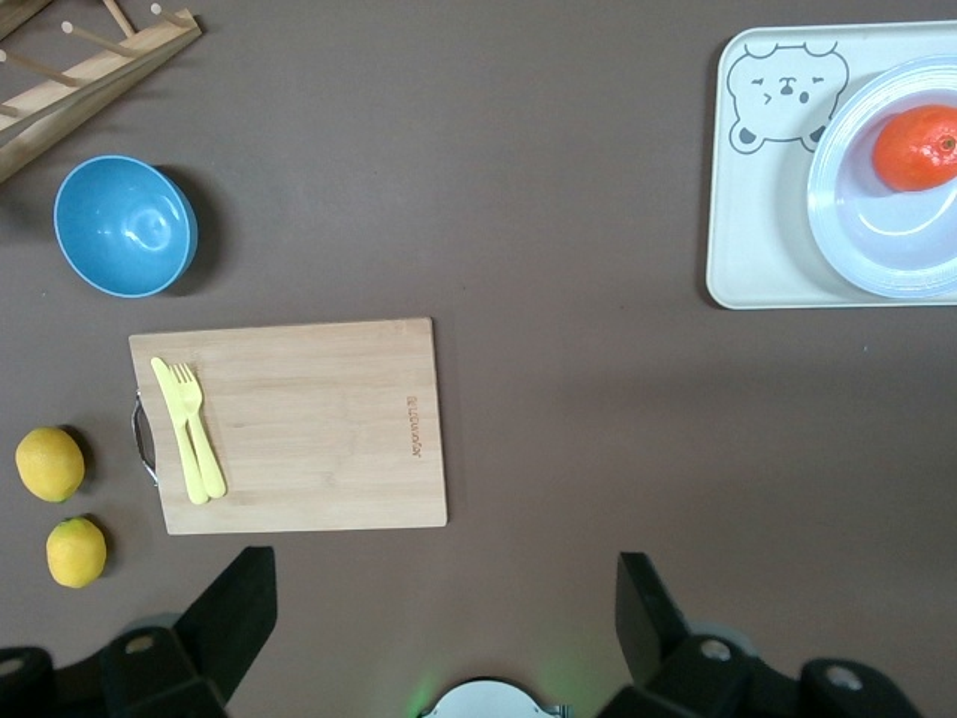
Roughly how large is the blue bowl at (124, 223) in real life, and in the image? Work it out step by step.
Actual size: about 13.1 cm
Edges: (77, 272), (168, 181)
Size in the image = sqrt((168 - 77)^2 + (272 - 181)^2) = 129 px
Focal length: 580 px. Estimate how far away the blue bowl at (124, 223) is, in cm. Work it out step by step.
Depth = focal length * actual size / size in the image = 580 * 13.1 / 129 = 58.9 cm
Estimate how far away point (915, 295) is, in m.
0.60
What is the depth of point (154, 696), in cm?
8.4
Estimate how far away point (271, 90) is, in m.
0.58
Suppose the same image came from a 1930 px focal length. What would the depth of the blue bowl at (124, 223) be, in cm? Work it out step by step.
Depth = focal length * actual size / size in the image = 1930 * 13.1 / 129 = 196.0 cm
